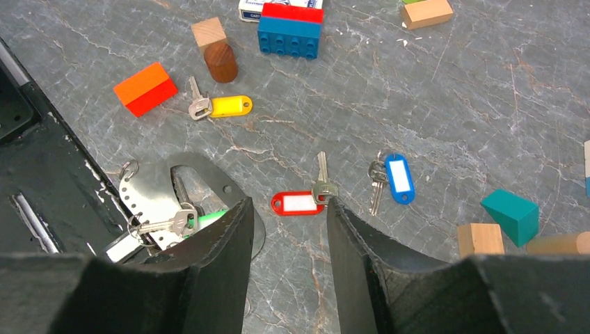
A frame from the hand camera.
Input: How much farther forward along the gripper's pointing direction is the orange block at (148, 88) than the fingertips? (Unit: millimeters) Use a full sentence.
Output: Projected onto the approach axis, the distance from the fingertips to the orange block at (148, 88) comes to 159 millimeters.
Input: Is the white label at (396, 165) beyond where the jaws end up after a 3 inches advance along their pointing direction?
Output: Yes
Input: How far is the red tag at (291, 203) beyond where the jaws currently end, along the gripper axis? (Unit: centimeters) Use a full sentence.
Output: Only counting the approach direction, the red tag at (291, 203) is forward of the fingertip plane by 6.6 centimeters.
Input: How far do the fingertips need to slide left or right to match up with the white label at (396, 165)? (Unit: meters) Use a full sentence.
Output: The lateral offset of the white label at (396, 165) from the gripper fingertips is 0.098 meters right.
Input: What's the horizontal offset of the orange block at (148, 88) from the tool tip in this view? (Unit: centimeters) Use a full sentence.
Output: The lateral move that lines the hand up with the orange block at (148, 88) is 13.8 centimeters left.
